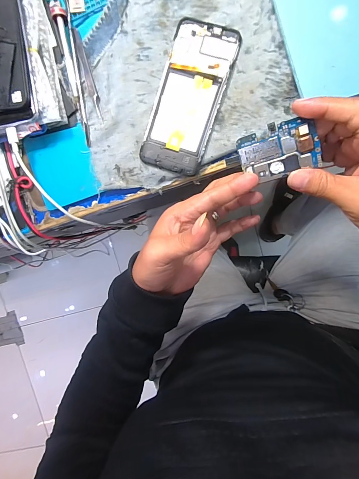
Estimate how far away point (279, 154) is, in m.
0.237
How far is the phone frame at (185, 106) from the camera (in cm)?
30.3
